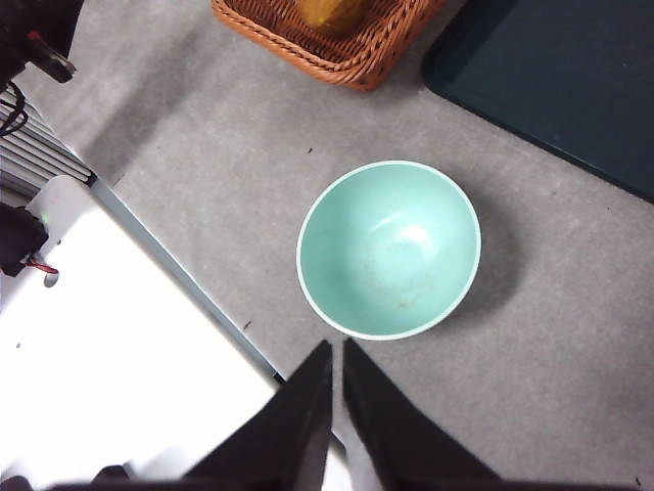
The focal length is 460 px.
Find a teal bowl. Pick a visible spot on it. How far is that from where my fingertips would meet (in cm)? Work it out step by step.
Where the fingertips would meet: pixel (338, 355), depth ≈ 12.3 cm
Teal bowl: pixel (389, 242), depth ≈ 34.4 cm
Forward = object depth − fingertip depth = 34.4 − 12.3 = 22.1 cm
Right of the fingertips ≈ 4.0 cm
Down from the fingertips ≈ -3.1 cm
Distance = √(forward² + right² + down²) = √(22.1² + 4.0² + (-3.1)²) = 22.7 cm
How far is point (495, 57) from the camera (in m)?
0.37
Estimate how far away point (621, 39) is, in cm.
33.5
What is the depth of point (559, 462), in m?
0.27
